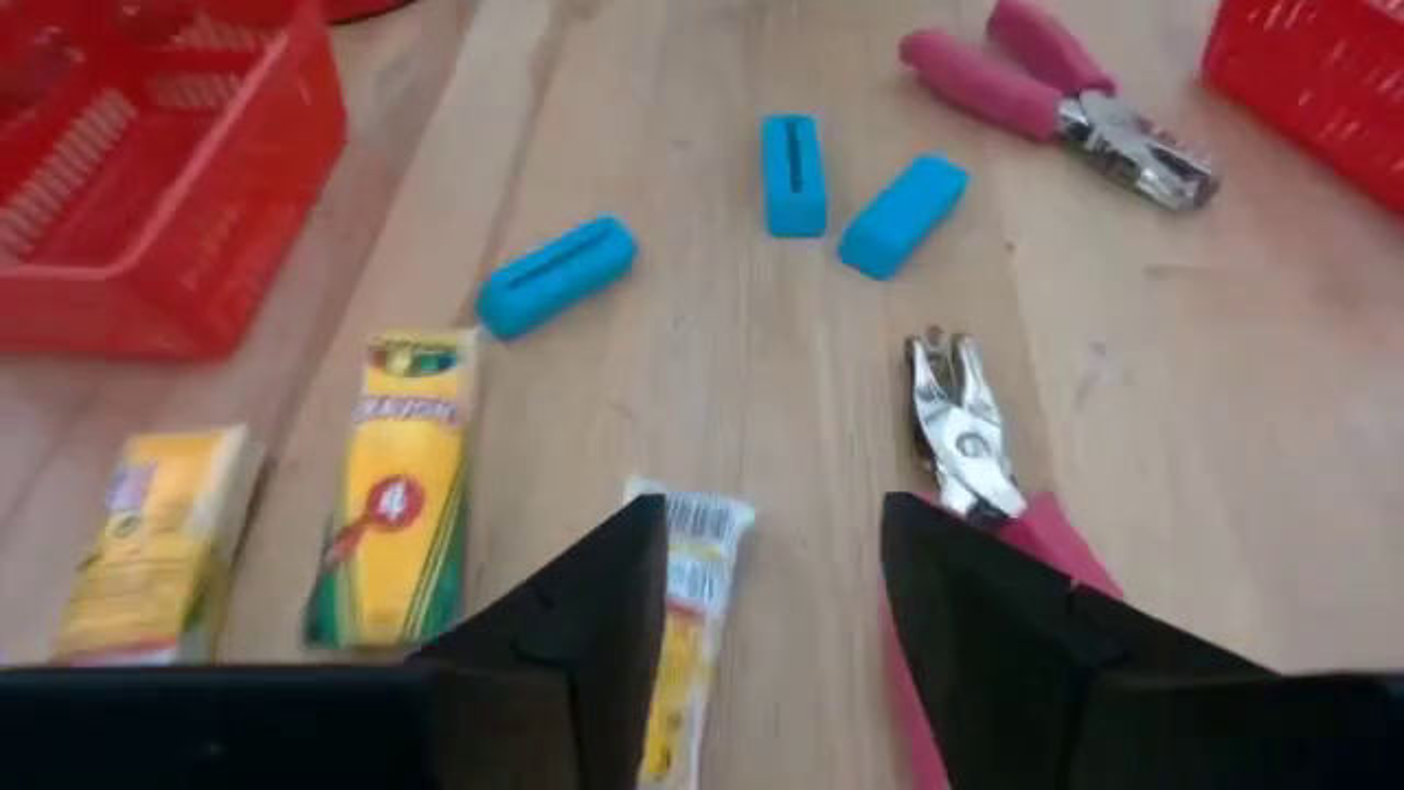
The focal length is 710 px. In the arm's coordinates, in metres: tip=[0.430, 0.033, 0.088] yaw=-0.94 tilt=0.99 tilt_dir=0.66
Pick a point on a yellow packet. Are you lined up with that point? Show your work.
Yellow packet: at (692, 615)
Where the gripper would land, going straight down: (759, 679)
Gap right in the image ~ -0.017 m
Gap up in the image ~ 0.010 m
Image right, in the arm's axes = (cos(yaw), sin(yaw)) = (cos(-0.94), sin(-0.94)) = (0.590, -0.808)
Image up, in the arm's axes = (-sin(yaw), cos(yaw)) = (0.808, 0.590)
Move = gap right * image right + gap up * image up = -0.017 * (0.590, -0.808) + 0.010 * (0.808, 0.590) = (-0.002, 0.020) m
Target = tip + move = (0.430, 0.033) + (-0.002, 0.020) = (0.428, 0.053) m
Distance to move = sqrt((-0.002)**2 + 0.020**2) = 0.02010 m
Lined up (within 0.02 m)? 0.02010 >= 0.02, so no
